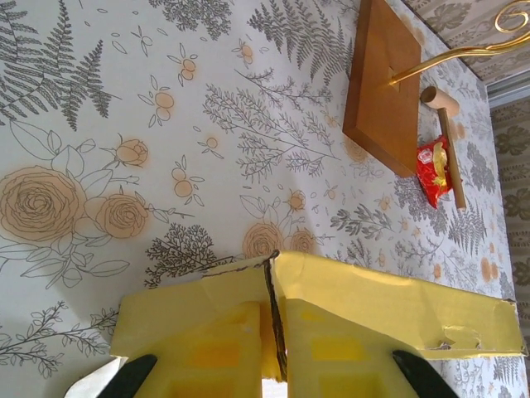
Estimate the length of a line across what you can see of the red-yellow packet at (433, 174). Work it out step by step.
Actual span: about 8.5 cm
Edges: (431, 143), (436, 206)
Span in the image = sqrt((436 - 431)^2 + (206 - 143)^2) = 63 px
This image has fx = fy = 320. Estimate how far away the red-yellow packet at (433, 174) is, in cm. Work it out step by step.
Distance = focal length * actual span / span in the image = 320 * 8.5 / 63 = 43.2 cm
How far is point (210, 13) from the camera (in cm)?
25.5
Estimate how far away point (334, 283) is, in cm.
10.6
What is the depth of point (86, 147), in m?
0.18
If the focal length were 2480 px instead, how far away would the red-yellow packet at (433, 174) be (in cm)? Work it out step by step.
Distance = focal length * actual span / span in the image = 2480 * 8.5 / 63 = 334.6 cm
